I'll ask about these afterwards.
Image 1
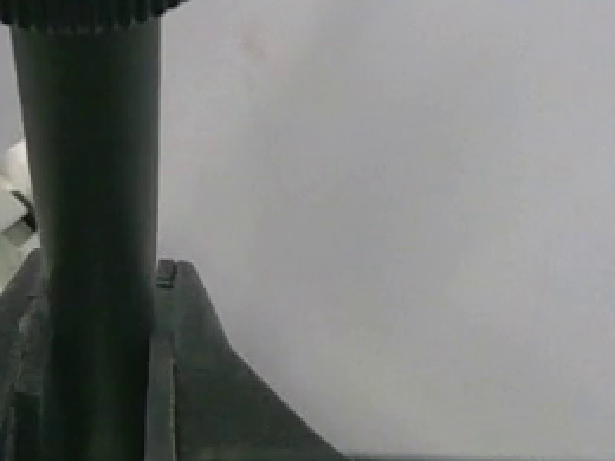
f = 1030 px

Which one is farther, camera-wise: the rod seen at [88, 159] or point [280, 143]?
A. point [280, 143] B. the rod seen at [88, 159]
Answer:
A
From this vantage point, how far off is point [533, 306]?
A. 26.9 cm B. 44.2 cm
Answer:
A
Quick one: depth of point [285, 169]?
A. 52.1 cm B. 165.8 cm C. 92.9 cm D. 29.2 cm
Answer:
D
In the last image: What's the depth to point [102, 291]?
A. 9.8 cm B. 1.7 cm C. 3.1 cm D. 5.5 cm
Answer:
A
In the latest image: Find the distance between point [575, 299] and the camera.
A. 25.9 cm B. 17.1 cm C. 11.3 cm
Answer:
A
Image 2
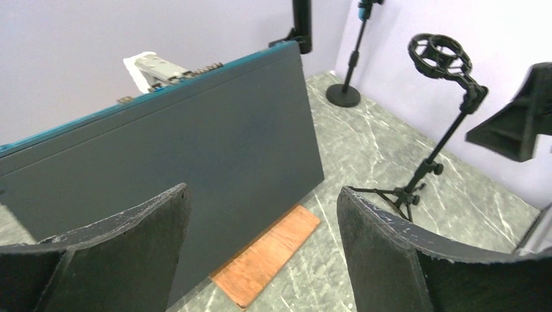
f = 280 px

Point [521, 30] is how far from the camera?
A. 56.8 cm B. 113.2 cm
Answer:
A
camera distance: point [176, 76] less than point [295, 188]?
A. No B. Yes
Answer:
B
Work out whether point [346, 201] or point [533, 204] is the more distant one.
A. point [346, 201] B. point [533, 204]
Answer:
B
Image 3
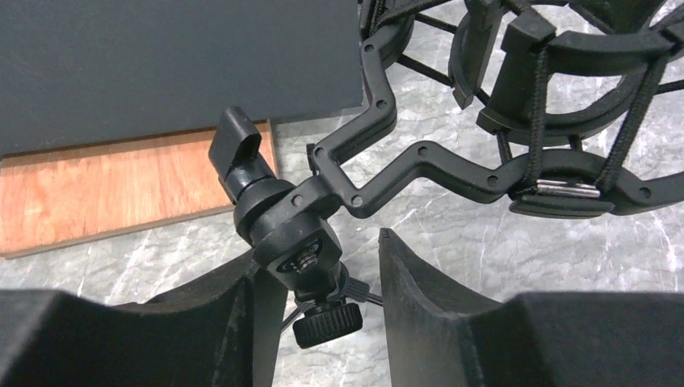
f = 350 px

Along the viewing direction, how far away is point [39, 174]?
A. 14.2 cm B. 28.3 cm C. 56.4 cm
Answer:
B
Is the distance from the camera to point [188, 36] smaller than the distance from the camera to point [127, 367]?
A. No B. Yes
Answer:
A
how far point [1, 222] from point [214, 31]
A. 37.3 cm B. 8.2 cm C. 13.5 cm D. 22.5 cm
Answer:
D
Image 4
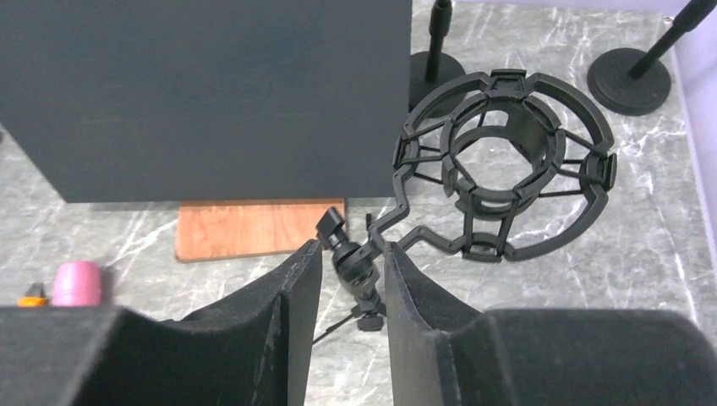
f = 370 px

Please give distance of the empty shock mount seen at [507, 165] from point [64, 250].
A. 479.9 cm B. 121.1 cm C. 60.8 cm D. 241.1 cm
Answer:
C
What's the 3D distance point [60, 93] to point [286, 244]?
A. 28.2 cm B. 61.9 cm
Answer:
A
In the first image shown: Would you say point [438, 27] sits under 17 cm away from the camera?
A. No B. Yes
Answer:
A
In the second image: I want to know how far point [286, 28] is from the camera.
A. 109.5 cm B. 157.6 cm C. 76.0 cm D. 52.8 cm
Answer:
C
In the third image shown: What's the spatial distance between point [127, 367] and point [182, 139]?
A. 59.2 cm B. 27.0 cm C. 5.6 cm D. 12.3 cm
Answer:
B
